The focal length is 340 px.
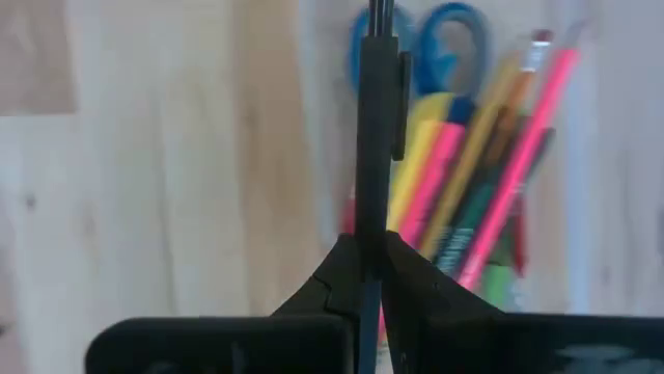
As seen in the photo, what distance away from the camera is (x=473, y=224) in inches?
6.43

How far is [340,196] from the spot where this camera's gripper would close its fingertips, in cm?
9.0

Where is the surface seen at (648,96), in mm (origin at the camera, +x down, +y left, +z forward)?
(-55, -184, 195)

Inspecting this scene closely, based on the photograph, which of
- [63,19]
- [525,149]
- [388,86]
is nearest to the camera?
[388,86]

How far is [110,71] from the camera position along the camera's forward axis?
18.6cm

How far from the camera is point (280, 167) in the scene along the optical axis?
195 millimetres

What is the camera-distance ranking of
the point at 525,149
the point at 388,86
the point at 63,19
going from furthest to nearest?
the point at 63,19 > the point at 525,149 > the point at 388,86

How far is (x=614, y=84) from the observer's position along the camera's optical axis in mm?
194

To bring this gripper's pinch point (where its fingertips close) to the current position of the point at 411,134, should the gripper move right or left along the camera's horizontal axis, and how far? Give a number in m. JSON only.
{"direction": "right", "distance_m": 0.026}

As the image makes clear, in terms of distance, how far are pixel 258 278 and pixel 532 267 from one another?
0.547ft

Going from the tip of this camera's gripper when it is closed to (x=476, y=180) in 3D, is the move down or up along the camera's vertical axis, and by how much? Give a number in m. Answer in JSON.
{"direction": "up", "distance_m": 0.023}

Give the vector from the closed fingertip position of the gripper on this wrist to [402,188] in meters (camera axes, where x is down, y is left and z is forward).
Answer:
(-0.019, -0.022, 0.053)

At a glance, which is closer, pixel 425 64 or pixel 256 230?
pixel 425 64

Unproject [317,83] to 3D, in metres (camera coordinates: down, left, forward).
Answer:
(-0.060, 0.009, 0.190)

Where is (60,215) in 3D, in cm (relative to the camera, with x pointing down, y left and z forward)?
(1.5, 15.9, 19.5)

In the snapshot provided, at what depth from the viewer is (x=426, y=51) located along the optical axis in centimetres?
16.8

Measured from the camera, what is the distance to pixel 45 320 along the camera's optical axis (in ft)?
0.662

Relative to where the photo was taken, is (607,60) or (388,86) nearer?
(388,86)

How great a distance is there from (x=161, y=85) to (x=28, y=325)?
0.165 metres

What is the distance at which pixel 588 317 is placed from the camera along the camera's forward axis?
37 millimetres

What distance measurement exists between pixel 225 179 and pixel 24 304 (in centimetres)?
14.4

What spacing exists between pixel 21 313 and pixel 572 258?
33.5 cm

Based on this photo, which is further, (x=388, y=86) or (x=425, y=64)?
(x=425, y=64)

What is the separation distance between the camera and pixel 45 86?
0.186 meters

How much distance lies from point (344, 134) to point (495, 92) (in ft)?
0.260

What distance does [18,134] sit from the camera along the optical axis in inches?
7.43

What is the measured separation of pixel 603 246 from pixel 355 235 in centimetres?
19.4
